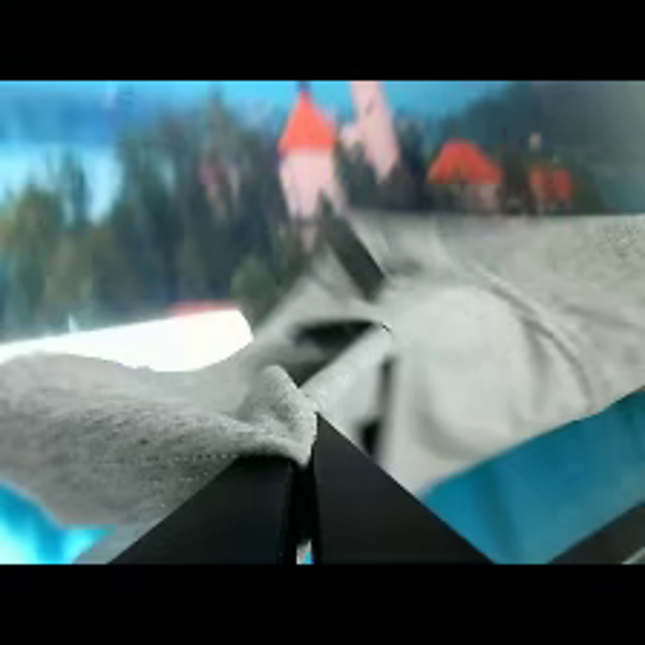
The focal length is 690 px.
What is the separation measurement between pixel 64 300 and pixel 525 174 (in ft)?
1.919

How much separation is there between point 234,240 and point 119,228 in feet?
0.326

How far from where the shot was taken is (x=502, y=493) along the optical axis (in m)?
0.678

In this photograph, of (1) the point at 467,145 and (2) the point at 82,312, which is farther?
(1) the point at 467,145

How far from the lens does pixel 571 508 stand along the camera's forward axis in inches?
28.41

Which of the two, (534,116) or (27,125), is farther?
(534,116)

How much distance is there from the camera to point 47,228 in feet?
1.648

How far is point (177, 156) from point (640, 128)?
0.770 meters

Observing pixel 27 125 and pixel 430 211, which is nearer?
pixel 27 125

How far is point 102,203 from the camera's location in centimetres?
53.1

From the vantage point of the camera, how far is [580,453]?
757 millimetres

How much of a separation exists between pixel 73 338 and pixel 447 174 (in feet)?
1.504

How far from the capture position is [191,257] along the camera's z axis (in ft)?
1.834

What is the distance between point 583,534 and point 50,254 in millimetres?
588

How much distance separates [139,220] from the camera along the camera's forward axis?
544 millimetres

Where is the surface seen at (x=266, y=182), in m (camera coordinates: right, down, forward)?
(-0.030, -0.136, 0.623)

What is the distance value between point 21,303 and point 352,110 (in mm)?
400

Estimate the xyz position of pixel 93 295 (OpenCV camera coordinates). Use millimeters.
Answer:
(-151, -28, 506)

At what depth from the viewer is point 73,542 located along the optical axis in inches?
17.72

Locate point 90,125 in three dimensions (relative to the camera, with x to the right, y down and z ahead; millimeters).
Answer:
(-165, -165, 545)

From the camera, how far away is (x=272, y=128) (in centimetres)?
64.7
